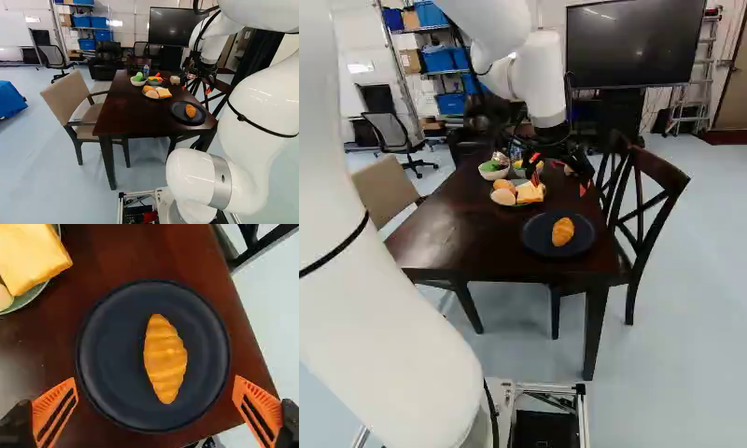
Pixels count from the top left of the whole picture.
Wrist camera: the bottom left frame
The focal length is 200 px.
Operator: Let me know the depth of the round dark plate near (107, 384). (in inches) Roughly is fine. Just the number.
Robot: 14
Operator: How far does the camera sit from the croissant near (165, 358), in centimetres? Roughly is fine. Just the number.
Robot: 30
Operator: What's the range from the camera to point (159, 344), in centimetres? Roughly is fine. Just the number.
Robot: 30
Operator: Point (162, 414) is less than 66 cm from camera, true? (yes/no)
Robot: Yes
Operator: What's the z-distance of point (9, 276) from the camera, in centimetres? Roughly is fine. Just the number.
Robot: 32
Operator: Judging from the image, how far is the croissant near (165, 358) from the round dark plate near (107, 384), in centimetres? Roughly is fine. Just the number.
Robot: 12
